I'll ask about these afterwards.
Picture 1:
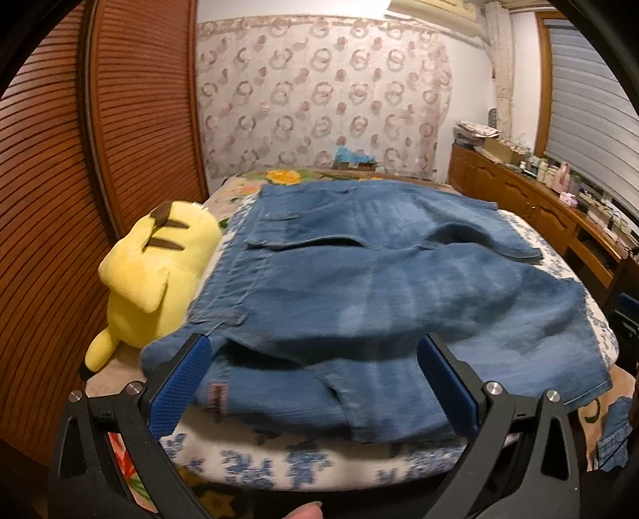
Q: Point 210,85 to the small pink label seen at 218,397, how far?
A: Around 223 cm
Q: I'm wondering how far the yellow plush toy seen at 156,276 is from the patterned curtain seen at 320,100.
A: Around 190 cm
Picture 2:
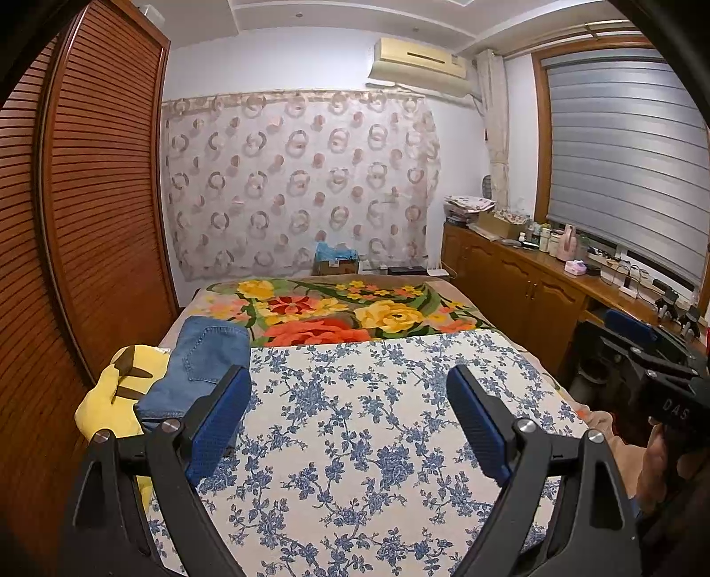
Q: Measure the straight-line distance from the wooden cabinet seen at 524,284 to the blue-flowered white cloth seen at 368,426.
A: Around 153 cm
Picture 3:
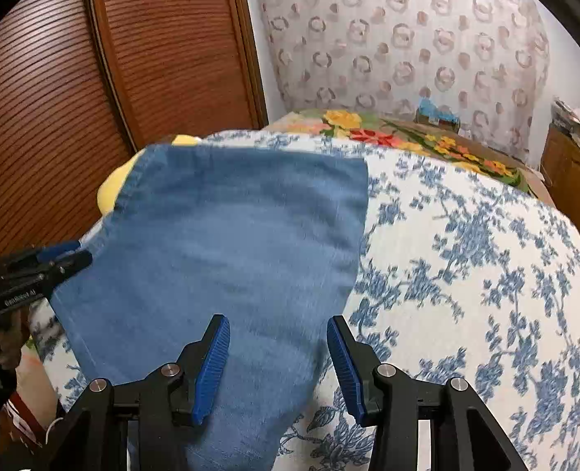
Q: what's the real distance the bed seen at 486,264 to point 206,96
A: Around 109 cm
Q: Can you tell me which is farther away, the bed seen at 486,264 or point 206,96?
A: Point 206,96
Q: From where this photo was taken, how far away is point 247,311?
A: Around 16 cm
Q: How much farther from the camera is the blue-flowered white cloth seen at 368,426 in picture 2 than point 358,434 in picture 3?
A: 25 cm
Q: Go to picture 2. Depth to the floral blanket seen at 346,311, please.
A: Around 122 cm
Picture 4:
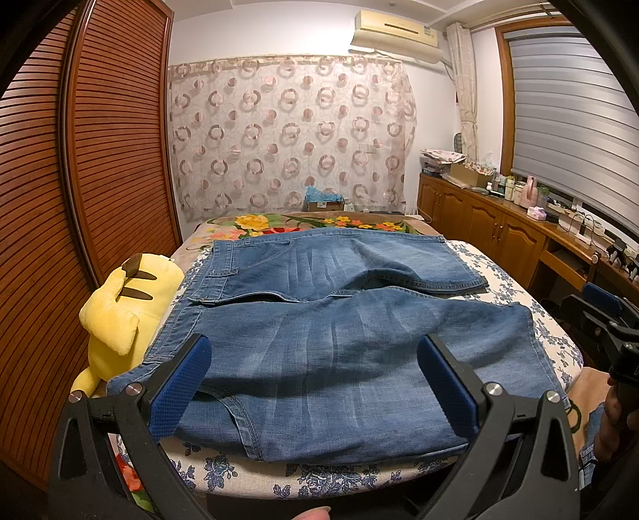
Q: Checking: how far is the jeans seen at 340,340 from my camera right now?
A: Around 22 cm
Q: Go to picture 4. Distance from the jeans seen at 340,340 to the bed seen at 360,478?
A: Around 13 cm
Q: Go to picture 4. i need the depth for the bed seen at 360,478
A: Around 14 cm
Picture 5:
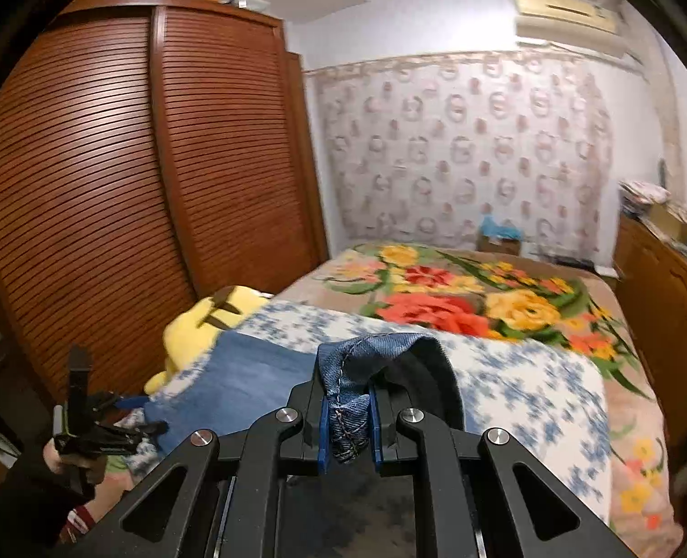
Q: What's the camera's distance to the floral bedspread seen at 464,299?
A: Around 105 cm
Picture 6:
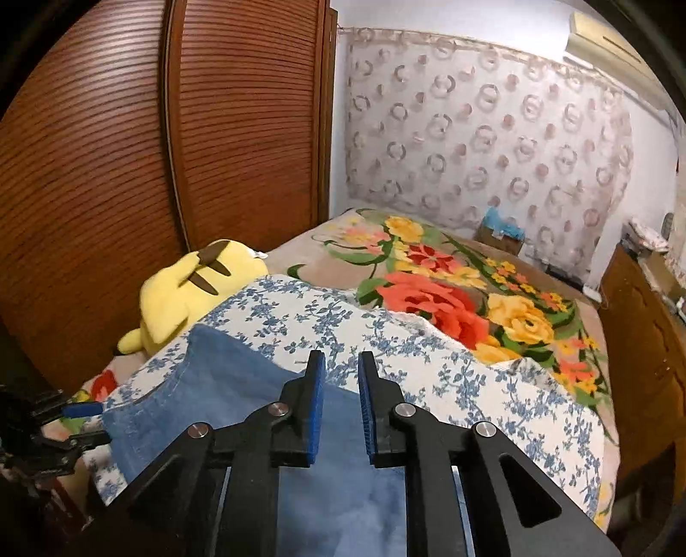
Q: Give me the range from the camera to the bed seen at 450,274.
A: Around 98 cm
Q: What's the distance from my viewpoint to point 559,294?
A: Around 94 cm
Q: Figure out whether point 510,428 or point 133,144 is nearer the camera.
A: Point 510,428
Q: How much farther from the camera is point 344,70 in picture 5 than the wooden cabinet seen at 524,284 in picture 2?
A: 37 cm
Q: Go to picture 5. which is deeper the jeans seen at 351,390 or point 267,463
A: The jeans seen at 351,390
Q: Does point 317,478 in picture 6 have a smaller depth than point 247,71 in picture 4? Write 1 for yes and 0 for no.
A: 1
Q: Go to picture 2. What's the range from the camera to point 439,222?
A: Around 225 cm
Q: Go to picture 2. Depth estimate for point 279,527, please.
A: Around 21 cm
